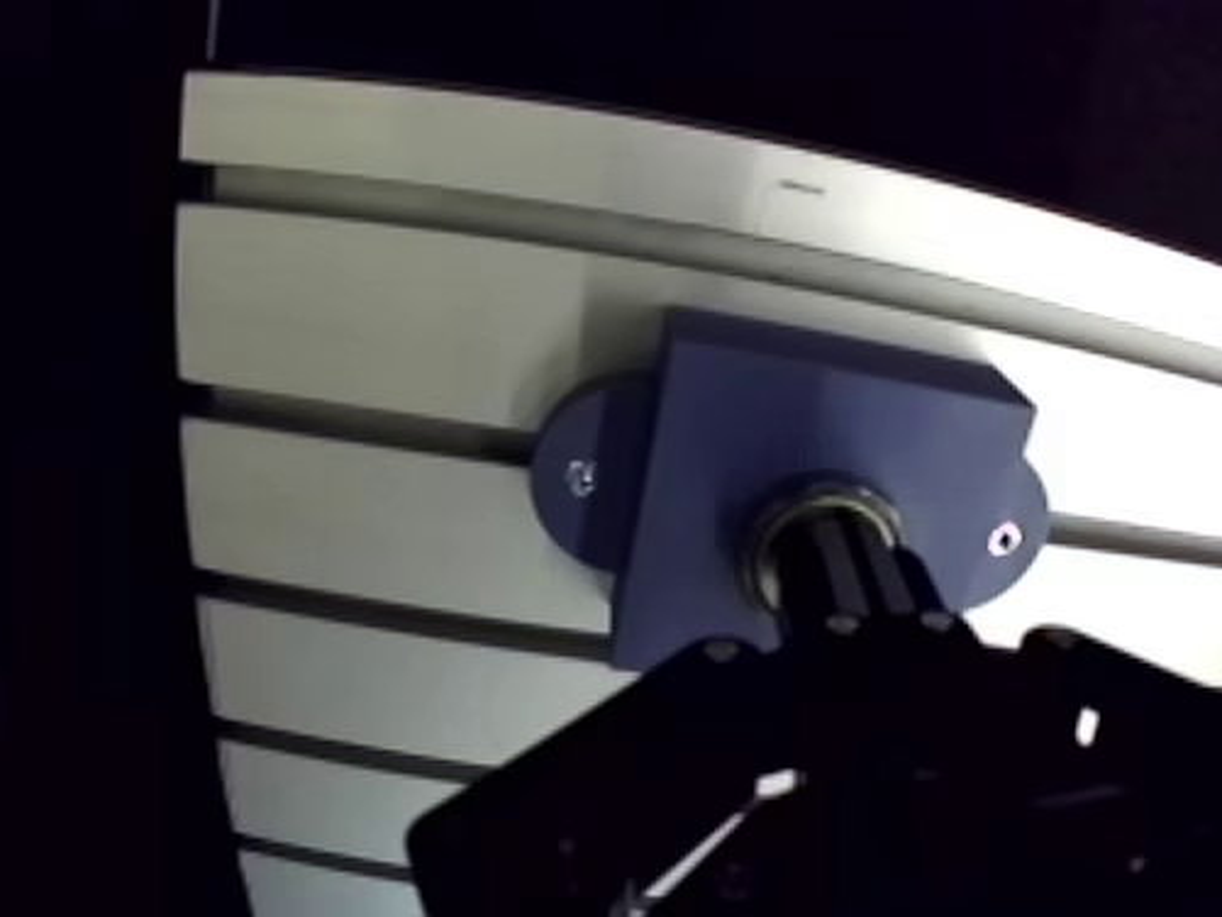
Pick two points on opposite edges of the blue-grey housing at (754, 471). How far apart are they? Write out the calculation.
Actual size ~ 10.5 cm
Edge pixels: (537, 513), (1033, 418)
Size in the image = sqrt((1033 - 537)**2 + (513 - 418)**2) = 505 px
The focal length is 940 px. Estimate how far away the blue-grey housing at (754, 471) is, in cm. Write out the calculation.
Distance = focal length * actual size / size in the image = 940 * 10.5 / 505 = 19.5 cm
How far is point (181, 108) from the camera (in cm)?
16.6
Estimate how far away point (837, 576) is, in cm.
15.5
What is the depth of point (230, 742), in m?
0.238
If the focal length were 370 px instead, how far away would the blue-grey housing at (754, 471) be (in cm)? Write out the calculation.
Distance = focal length * actual size / size in the image = 370 * 10.5 / 505 = 7.7 cm
